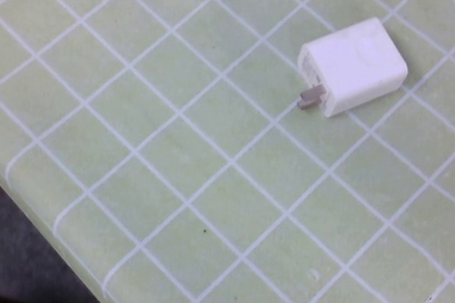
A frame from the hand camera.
Question: the white charger @ [353, 65], width
I need it in cm. A rough figure will do. Leave out the unit.
Answer: 6

